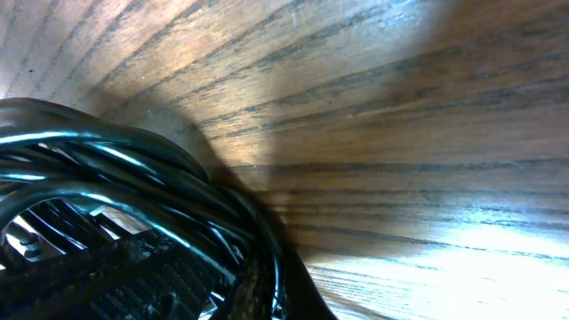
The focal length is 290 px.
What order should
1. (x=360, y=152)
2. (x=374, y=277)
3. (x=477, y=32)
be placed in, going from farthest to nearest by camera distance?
1. (x=374, y=277)
2. (x=360, y=152)
3. (x=477, y=32)

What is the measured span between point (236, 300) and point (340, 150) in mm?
39

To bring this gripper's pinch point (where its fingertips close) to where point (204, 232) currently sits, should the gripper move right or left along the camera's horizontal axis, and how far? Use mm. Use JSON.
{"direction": "left", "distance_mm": 22}

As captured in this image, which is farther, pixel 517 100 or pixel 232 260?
pixel 232 260

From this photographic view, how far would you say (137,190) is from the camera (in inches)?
3.09

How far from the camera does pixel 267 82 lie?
0.062 meters

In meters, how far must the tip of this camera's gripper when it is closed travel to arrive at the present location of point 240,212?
0.024

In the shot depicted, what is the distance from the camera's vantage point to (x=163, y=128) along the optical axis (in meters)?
0.088

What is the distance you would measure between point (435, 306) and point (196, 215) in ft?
0.235

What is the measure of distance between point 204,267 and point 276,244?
22mm

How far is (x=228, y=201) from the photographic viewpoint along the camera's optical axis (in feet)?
0.282

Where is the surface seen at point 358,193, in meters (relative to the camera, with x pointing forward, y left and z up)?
(0.068, -0.018, -0.008)

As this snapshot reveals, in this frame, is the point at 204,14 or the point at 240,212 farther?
the point at 240,212

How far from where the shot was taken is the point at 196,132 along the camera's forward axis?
82 mm

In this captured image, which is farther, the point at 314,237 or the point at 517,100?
the point at 314,237

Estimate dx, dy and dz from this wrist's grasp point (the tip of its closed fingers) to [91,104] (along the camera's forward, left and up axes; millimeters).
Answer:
(4, 65, 54)

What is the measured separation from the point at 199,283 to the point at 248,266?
1.7cm

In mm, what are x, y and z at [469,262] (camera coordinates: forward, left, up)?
(66, -43, -24)

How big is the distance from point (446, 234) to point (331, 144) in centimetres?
3.3

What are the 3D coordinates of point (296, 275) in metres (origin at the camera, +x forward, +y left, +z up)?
(0.072, -0.004, -0.029)

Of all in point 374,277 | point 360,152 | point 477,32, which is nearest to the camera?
point 477,32

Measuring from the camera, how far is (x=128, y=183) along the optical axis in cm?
7.8

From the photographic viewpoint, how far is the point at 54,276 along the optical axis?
0.210 ft

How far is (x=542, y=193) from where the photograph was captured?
5.0 centimetres

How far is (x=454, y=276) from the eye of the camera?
70 millimetres
